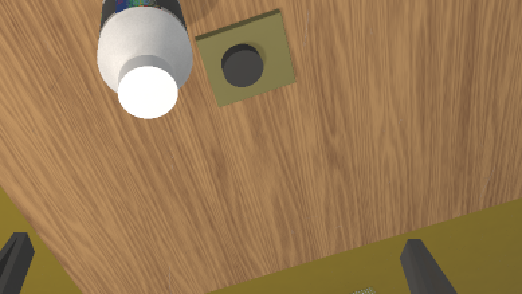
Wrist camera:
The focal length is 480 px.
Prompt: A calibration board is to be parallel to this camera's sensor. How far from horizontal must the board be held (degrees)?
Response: Approx. 39°.

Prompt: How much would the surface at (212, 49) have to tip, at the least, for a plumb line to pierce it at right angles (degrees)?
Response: Approx. 0°.

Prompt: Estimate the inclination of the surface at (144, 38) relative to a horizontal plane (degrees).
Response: Approx. 61°.

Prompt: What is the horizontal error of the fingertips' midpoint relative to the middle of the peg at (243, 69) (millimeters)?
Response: Approx. 92 millimetres.

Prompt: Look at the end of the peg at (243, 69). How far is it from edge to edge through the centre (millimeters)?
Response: Approx. 30 millimetres.

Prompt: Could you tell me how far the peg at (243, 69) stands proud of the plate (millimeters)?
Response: Approx. 12 millimetres.

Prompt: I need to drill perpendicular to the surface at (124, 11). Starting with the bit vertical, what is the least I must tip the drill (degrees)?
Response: Approx. 89°.

